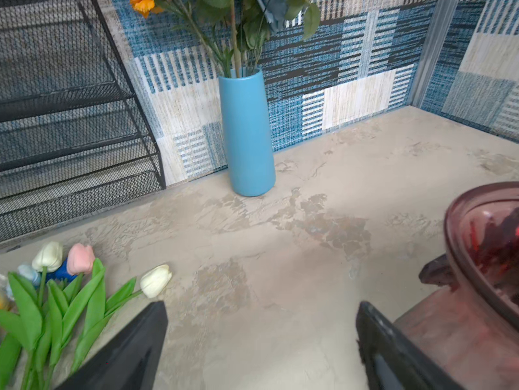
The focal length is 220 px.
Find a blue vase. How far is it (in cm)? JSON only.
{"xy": [242, 92], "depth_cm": 33.7}
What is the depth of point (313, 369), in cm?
24.5
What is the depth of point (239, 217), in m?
0.423
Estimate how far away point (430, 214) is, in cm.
38.2
